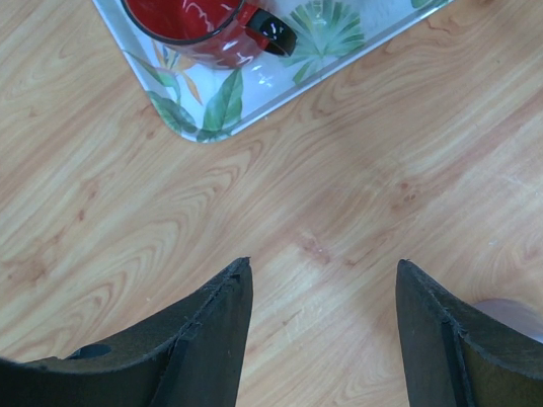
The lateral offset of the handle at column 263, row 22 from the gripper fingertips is 4.0 centimeters left.
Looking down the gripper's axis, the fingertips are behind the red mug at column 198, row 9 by 26.7 centimeters.
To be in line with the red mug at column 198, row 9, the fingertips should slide 10.3 centimeters left.
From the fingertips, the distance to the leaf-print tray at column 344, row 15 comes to 26.9 centimeters.
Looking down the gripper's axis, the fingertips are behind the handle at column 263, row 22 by 19.3 centimeters.
